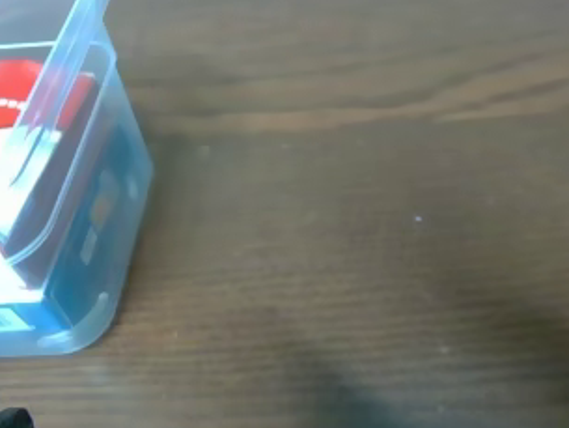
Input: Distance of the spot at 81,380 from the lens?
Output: approx. 23.9 centimeters
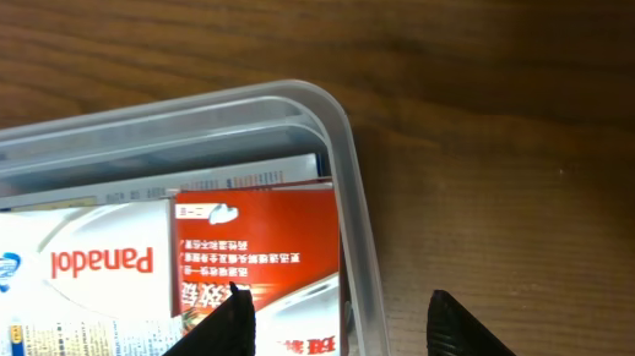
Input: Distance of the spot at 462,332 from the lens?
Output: approx. 7.1 centimeters
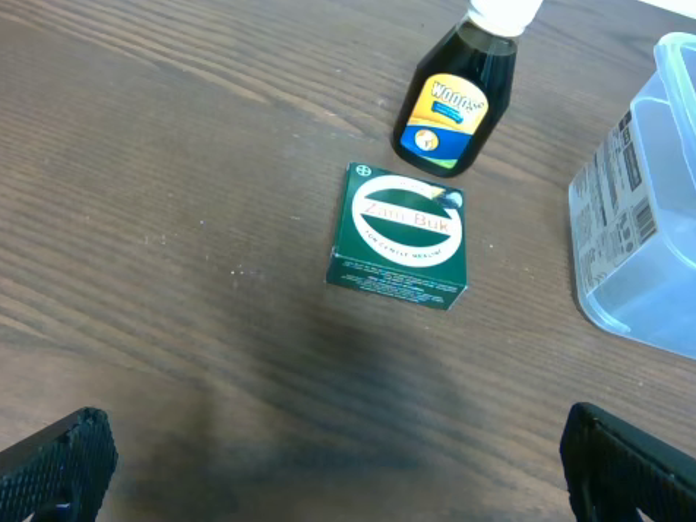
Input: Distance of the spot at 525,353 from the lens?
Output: approx. 23.9 centimeters
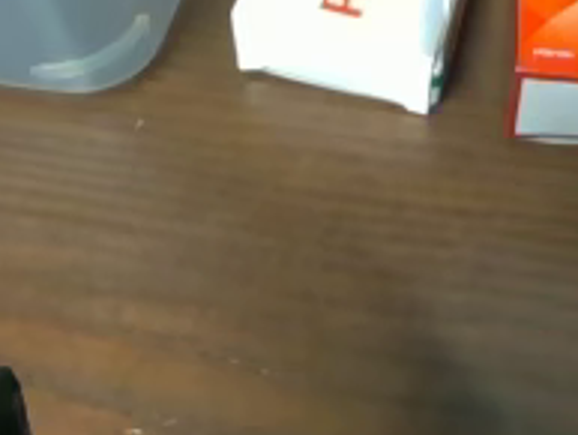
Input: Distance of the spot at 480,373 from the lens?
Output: approx. 21.1 centimeters
